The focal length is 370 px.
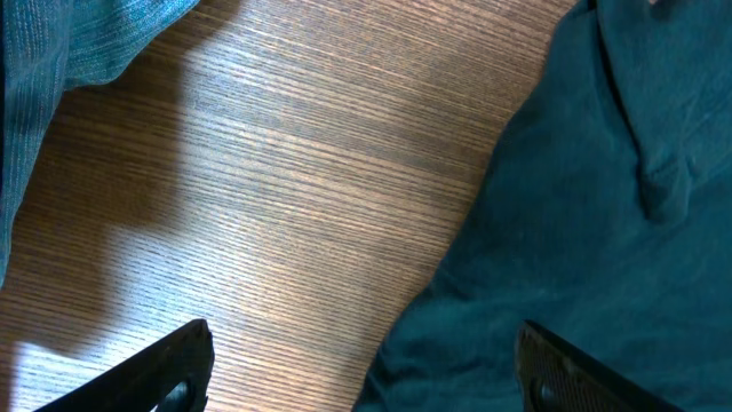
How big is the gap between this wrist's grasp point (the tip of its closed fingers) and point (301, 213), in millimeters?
72

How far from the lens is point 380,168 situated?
0.506ft

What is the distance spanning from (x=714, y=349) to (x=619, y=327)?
0.186 feet

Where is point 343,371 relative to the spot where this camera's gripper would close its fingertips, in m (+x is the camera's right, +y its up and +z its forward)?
(-0.010, -0.044, 0.079)

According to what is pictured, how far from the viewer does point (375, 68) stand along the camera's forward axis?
145 mm

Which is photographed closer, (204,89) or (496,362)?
(204,89)

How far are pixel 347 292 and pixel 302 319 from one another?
2.4 centimetres

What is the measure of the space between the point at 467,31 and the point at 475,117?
33mm

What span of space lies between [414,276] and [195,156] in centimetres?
10.5

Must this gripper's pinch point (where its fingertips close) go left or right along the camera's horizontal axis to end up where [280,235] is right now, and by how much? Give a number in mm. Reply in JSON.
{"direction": "left", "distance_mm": 35}

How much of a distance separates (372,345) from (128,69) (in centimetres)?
15.1

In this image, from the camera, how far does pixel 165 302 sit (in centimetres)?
15.8

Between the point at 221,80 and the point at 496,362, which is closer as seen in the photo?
the point at 221,80

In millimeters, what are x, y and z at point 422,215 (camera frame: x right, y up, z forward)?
(24, -4, 161)

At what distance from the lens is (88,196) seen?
14.5 centimetres

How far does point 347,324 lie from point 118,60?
0.134m

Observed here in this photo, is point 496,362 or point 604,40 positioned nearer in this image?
point 604,40

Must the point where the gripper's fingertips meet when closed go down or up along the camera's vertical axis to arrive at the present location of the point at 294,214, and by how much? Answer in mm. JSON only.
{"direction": "up", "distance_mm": 30}

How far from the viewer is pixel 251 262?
158 mm

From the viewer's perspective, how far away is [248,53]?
139 millimetres

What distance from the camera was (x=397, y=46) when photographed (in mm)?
144

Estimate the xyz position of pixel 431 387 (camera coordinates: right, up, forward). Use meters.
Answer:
(0.031, -0.085, 0.174)

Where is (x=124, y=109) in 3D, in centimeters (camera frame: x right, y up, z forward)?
(-9.2, 3.7, 14.0)

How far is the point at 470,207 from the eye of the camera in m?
0.162

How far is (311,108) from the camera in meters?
0.146
